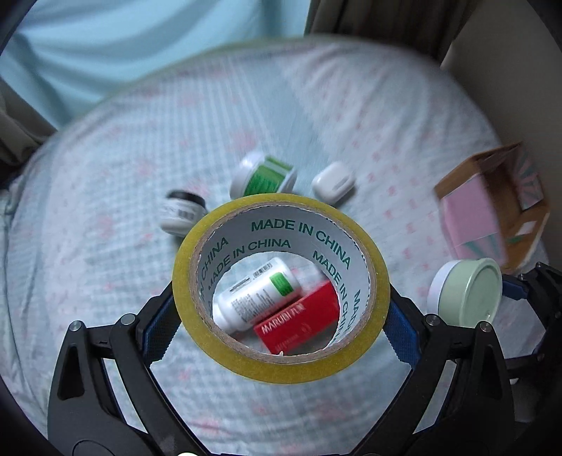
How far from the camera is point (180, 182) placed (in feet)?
1.047

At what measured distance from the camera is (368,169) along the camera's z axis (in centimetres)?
34.0

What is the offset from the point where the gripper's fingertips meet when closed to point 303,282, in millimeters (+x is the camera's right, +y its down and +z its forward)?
(30, 50, 142)

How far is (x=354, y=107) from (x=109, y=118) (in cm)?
59.6

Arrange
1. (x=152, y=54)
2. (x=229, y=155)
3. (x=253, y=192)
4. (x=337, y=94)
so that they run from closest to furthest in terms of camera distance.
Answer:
(x=253, y=192)
(x=229, y=155)
(x=337, y=94)
(x=152, y=54)

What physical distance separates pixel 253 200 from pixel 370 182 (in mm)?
276

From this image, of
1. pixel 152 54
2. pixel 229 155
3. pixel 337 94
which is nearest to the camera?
pixel 229 155

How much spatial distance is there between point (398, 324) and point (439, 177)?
397 mm

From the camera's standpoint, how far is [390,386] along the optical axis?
0.212 m

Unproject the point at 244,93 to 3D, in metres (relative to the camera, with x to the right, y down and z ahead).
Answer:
(-0.076, -0.262, 0.398)

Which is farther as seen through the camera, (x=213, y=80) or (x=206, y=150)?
(x=213, y=80)

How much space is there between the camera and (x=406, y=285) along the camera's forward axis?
272 mm

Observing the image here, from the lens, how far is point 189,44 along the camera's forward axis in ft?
1.764

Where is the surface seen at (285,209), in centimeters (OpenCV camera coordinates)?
(0.2, -0.4, 11.2)

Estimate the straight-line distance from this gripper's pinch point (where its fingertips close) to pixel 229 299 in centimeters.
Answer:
12.5

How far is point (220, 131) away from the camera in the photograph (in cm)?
35.9

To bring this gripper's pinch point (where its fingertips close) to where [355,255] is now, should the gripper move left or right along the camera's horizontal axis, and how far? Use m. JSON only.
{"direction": "right", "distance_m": 0.038}

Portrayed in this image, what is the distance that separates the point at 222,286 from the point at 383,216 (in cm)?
25.7

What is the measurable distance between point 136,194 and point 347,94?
0.474 meters

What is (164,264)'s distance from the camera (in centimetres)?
27.2

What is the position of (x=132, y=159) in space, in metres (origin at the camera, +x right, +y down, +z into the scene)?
(-0.286, -0.114, 0.335)

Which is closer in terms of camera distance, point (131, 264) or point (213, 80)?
point (131, 264)

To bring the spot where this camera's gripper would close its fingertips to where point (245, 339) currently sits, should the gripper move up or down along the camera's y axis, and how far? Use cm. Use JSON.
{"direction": "down", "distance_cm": 12.1}

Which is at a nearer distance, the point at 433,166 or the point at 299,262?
the point at 299,262

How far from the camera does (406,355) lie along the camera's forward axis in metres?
0.064

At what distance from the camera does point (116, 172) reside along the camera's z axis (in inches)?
12.74

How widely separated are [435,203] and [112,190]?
596 mm
